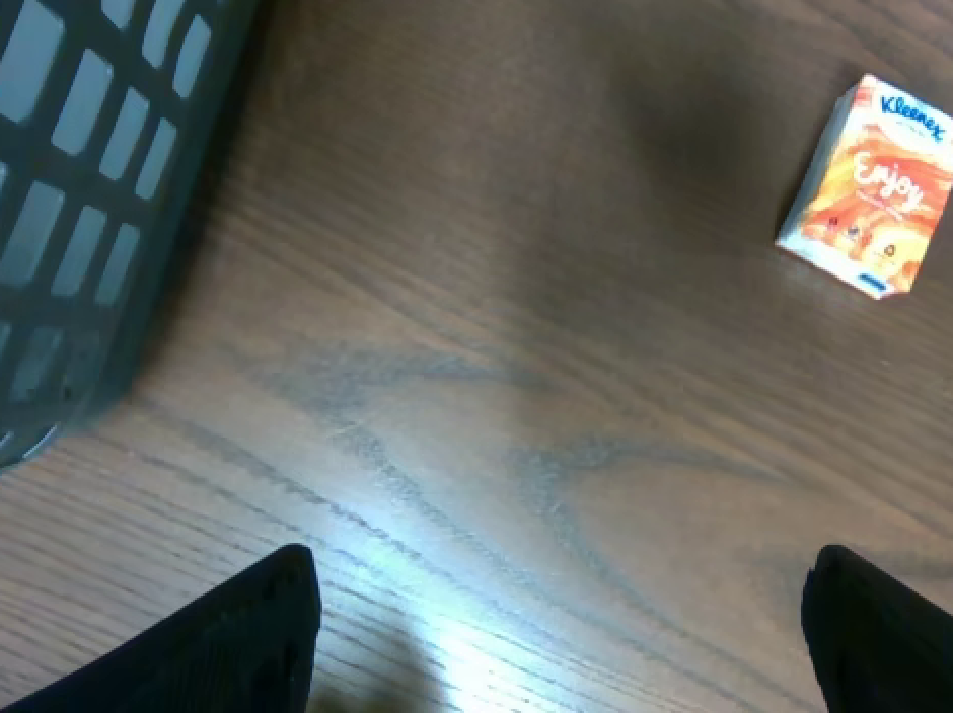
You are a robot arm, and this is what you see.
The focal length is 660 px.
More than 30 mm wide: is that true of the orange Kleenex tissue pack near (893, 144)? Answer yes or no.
Yes.
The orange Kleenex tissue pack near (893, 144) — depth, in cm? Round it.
It's roughly 25 cm from the lens.
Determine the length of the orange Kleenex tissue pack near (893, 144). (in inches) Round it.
around 3 in
